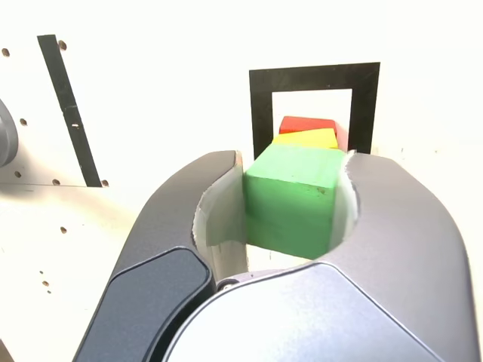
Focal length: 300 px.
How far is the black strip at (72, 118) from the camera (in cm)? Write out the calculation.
Real span ≈ 14.9 cm
Edges: (45, 35), (95, 186)
Span in pixels = √((95 − 45)² + (186 − 35)²) = 159 px
Depth = focal length × real span ÷ span in pixels = 300 × 14.9 ÷ 159 = 28.1 cm
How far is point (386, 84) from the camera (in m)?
0.218
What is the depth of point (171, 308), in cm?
6.1
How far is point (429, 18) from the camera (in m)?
0.195
